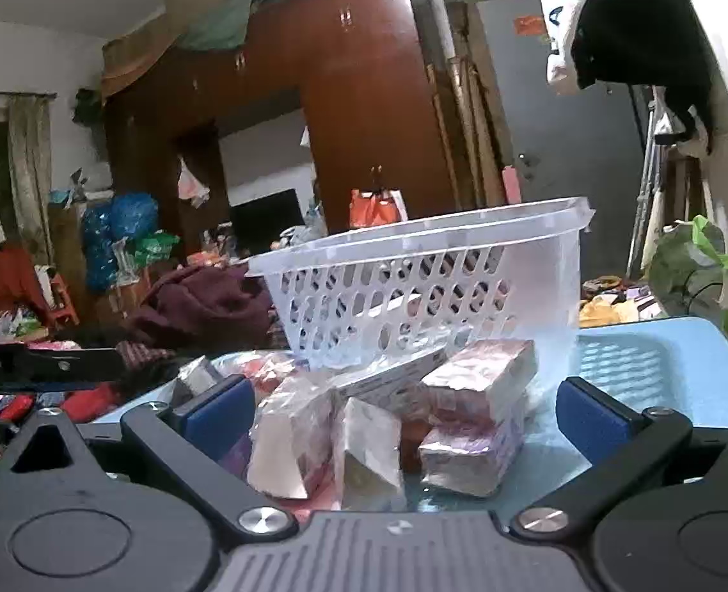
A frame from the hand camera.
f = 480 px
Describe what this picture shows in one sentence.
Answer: A gripper with blue pads faces a pile of small wrapped packets and a translucent plastic basket on a light blue surface, in a cluttered room with a tall brown wooden cabinet behind.
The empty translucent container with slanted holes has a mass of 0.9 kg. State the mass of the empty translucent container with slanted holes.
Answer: 0.9 kg
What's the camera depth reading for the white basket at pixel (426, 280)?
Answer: Close to 0.33 m.
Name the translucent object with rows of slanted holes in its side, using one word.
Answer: Basket
